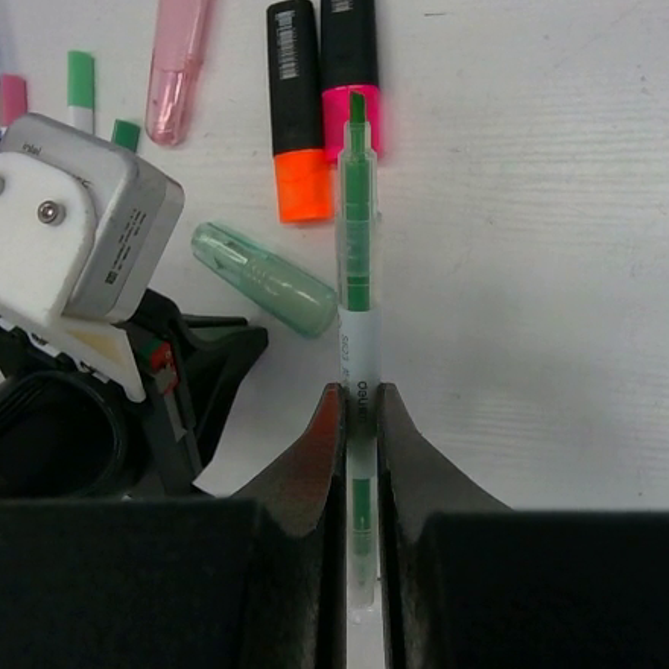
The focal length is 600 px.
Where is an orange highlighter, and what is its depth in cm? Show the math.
Position in the image: (303, 174)
Edge pixels: (286, 1), (307, 220)
Size in pixels = sqrt((307 - 286)^2 + (220 - 1)^2) = 220 px
Real size ≈ 10.4 cm
Distance from the camera = focal length * real size / size in pixels = 600 * 10.4 / 220 = 28.4 cm
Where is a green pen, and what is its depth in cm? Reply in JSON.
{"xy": [356, 160], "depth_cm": 11.6}
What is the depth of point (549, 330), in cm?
26.6
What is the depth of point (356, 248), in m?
0.12
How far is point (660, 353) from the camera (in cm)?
25.3
